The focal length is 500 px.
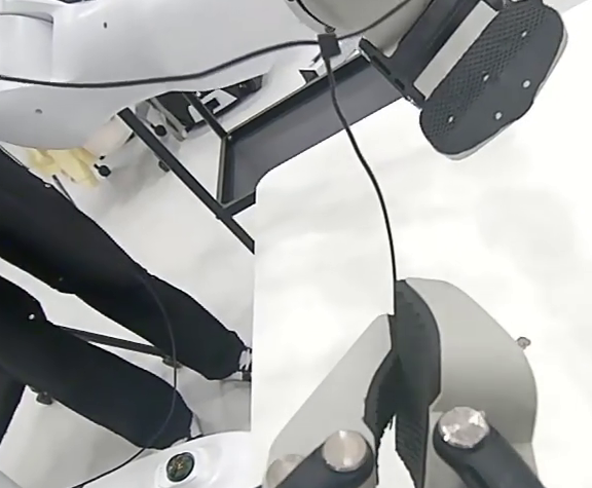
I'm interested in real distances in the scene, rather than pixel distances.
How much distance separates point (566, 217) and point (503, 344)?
0.343 meters

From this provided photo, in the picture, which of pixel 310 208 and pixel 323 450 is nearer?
pixel 323 450

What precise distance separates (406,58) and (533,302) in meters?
0.226

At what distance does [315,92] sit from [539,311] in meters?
0.962

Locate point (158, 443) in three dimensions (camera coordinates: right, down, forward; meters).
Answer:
(-0.303, 0.438, 1.131)

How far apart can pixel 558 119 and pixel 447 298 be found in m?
0.433

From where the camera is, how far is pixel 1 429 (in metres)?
1.084

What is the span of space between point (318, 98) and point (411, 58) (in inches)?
39.81

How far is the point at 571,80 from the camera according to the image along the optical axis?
474mm

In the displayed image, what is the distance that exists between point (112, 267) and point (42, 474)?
81.0cm

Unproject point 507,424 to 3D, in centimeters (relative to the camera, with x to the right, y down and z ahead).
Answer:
(3.4, 3.1, 7.8)

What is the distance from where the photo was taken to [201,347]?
113.4 centimetres

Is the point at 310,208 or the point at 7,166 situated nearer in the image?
the point at 310,208

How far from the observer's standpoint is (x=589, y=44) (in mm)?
496

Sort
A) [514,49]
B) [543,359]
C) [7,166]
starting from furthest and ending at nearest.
[7,166], [543,359], [514,49]

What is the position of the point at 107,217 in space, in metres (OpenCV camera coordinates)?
(-0.811, -0.093, 2.355)

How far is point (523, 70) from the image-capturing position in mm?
175

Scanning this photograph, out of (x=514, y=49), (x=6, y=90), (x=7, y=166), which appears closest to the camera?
(x=514, y=49)

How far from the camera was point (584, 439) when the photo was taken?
0.266 metres

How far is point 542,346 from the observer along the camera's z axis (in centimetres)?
32.0

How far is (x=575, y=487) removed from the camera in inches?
9.96

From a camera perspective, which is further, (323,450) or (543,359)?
(543,359)

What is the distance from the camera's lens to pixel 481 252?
15.87 inches
